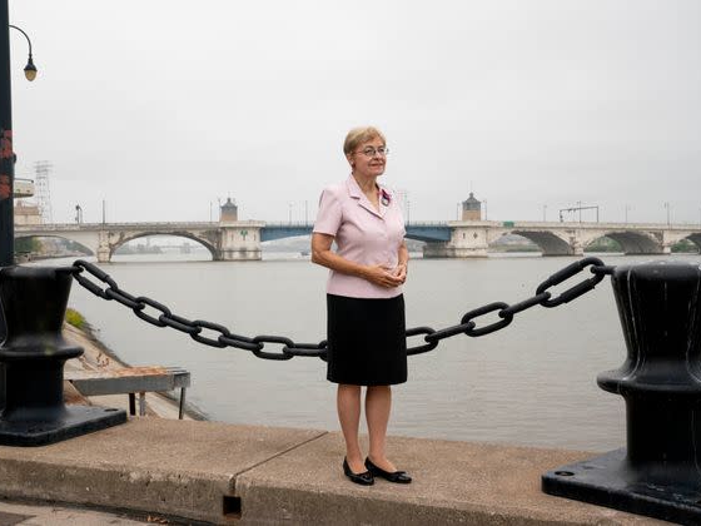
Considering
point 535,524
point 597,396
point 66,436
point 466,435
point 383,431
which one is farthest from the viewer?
point 597,396

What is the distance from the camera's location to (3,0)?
4631 mm

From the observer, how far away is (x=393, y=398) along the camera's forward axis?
12.1 meters

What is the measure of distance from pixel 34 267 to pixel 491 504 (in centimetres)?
256

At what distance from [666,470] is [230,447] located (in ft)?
6.16

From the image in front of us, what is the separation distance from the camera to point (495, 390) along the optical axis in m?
13.0

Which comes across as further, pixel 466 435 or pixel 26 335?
pixel 466 435

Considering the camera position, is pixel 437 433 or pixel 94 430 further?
pixel 437 433

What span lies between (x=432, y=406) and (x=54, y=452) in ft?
28.2

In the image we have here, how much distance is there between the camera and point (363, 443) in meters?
3.91

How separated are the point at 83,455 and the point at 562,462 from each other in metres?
2.06

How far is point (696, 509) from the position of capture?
254 centimetres

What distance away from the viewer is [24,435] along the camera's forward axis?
3.69 meters

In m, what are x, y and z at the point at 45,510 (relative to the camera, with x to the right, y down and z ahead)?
(-1.25, 1.02, 3.28)

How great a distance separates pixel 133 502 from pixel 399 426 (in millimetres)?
7343

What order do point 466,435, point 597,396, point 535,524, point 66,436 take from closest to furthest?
1. point 535,524
2. point 66,436
3. point 466,435
4. point 597,396

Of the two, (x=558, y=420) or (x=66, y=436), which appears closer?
(x=66, y=436)

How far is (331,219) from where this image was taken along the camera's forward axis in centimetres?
312

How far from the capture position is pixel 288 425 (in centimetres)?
1071

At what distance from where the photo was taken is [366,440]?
4.06 meters

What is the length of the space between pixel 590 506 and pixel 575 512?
12 centimetres

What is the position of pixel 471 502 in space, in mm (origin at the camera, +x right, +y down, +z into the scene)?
(420, 834, 2757)

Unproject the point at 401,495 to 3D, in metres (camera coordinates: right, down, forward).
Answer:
(0.18, 0.84, 2.88)
